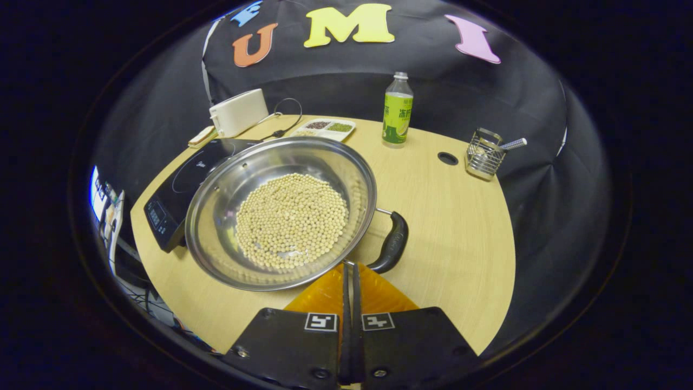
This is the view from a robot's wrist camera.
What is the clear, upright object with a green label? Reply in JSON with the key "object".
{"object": "bottle"}
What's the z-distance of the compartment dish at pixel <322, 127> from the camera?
approximately 0.475 meters
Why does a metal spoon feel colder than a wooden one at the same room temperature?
Metal conducts heat away from your hand faster than wood does.
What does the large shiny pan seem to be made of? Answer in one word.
Metal
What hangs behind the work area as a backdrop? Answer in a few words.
Dark fabric curtains
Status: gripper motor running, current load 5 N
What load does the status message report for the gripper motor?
The gripper motor's load is reported as 5 N.
